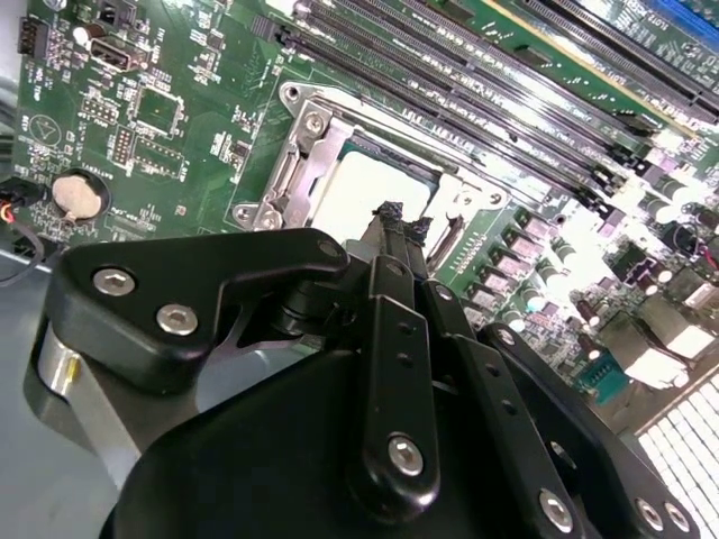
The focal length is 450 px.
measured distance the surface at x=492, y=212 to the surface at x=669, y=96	8 centimetres
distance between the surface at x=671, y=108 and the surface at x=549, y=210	6 centimetres
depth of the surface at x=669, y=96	16 centimetres
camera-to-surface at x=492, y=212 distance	19 centimetres
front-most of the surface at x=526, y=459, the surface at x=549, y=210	the surface at x=526, y=459
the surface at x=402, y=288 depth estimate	11 centimetres
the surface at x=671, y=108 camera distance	17 centimetres
